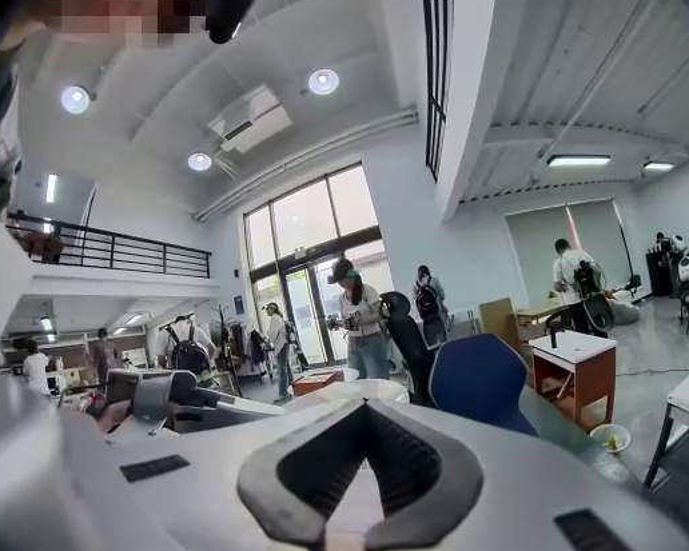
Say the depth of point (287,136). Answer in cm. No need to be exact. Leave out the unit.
440

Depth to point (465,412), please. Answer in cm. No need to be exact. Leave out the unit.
67

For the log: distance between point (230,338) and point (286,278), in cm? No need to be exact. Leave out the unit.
188

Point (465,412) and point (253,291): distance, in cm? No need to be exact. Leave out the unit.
505

